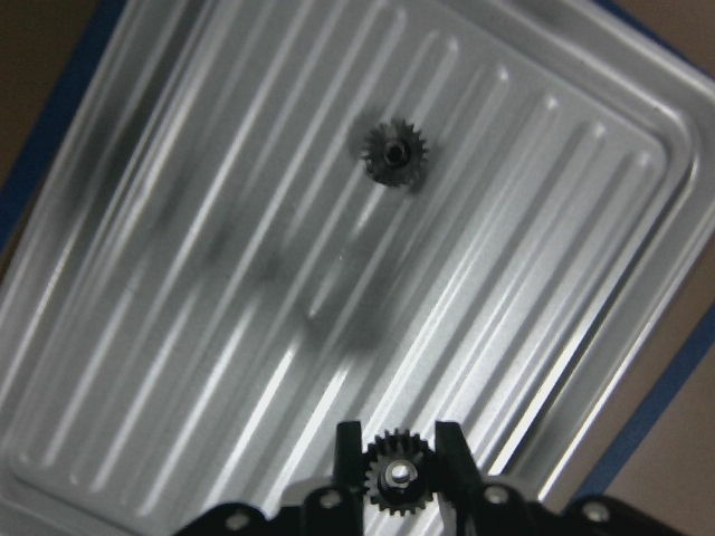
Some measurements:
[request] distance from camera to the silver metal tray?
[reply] 7.3 in
